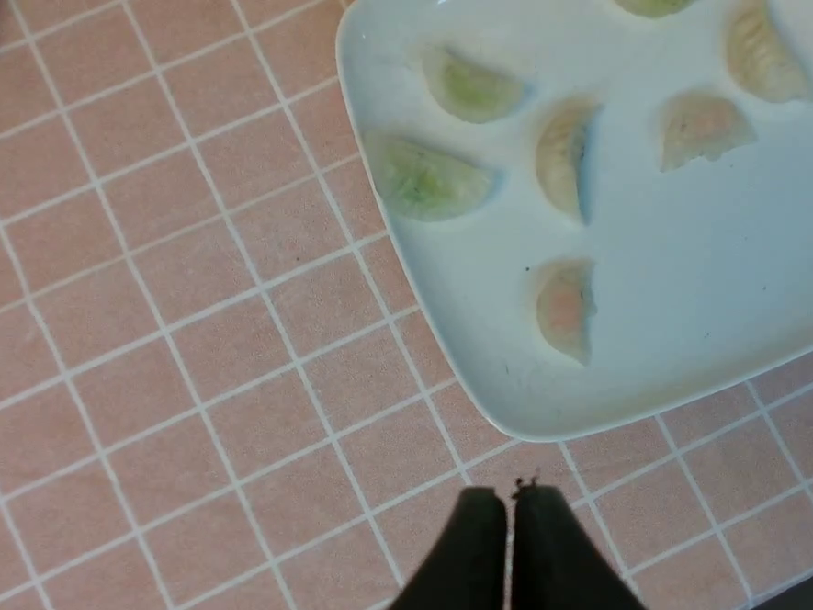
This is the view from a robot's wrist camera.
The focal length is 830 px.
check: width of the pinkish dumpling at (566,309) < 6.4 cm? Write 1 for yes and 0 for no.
1
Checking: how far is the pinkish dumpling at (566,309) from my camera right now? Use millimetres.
About 391 mm.
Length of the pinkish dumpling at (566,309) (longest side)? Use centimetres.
I'd put the pinkish dumpling at (566,309) at 4.5 cm.
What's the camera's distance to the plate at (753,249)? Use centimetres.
Roughly 40.8 cm.
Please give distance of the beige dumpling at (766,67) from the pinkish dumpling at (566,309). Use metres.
Roughly 0.152 m in a straight line.
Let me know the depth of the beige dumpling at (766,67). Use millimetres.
400 mm, roughly.
